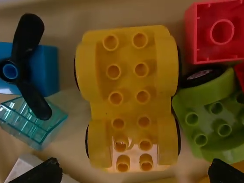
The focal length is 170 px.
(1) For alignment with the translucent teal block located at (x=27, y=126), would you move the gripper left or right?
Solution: That's left.
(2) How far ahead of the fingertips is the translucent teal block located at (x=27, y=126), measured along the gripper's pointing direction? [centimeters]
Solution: Around 2.0 cm forward.
